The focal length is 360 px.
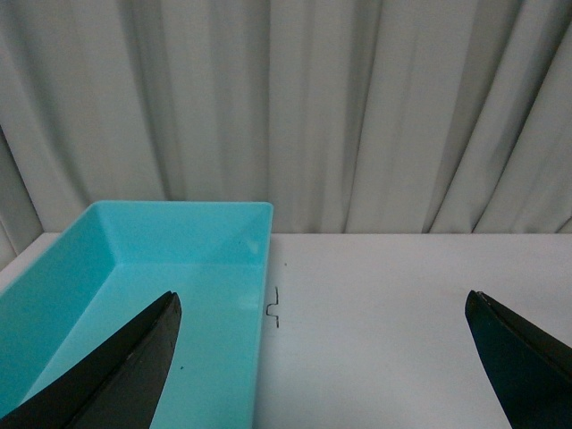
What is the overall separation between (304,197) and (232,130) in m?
0.152

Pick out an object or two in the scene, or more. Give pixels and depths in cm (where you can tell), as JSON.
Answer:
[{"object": "pale curtain", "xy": [313, 107], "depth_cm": 47.9}, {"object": "small bent wire", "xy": [277, 293]}, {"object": "turquoise tray", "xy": [180, 232]}]

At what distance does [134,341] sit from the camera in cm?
7.7

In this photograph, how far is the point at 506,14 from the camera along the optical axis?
43.4cm

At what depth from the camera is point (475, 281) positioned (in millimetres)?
511

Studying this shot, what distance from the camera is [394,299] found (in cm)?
47.9

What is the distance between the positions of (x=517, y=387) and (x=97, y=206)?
0.502 m

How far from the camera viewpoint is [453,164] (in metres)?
0.536

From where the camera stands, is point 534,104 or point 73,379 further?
point 534,104

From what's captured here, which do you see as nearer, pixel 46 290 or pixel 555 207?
pixel 46 290

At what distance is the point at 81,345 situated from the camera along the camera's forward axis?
0.403 metres

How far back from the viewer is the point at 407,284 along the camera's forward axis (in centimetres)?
50.3

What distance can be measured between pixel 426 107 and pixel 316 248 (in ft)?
0.848

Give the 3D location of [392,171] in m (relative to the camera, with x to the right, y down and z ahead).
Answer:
(0.158, -0.072, 0.526)

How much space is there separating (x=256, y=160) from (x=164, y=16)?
0.700ft

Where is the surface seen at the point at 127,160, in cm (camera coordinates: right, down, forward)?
(-22.9, -8.6, 51.4)

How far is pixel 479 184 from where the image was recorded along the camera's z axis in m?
0.551

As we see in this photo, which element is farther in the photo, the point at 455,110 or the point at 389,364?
the point at 455,110
